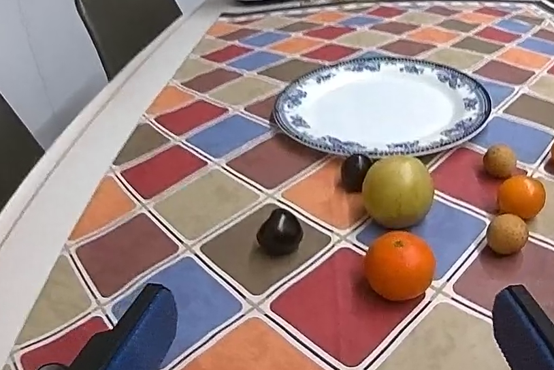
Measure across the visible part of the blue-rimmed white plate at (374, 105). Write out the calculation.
Physical size ≈ 21.5 cm
Opposite edges: (274, 106), (490, 106)
Apparent size = 490 - 274 = 216 px
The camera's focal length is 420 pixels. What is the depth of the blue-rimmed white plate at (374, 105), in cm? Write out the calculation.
Depth = focal length * physical size / apparent size = 420 * 21.5 / 216 = 41.8 cm
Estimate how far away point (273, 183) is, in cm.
33.5
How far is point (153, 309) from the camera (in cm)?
9.7
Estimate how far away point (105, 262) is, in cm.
27.1
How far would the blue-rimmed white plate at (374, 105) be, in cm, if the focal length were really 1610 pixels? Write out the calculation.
Depth = focal length * physical size / apparent size = 1610 * 21.5 / 216 = 160.3 cm
